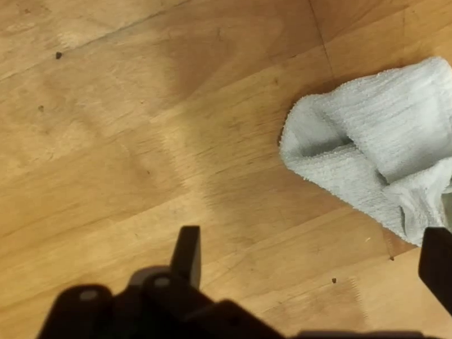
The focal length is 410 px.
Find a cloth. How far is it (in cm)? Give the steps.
Pixel: (396, 131)
Opposite edges: (362, 212), (451, 67)
Size in pixels = √((451 − 362)² + (212 − 67)²) = 170 px
True size ≈ 14.1 cm
Depth = focal length × true size / size in pixels = 410 × 14.1 / 170 = 34.0 cm
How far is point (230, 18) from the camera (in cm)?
34.7
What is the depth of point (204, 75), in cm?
35.8
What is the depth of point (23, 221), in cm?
37.9
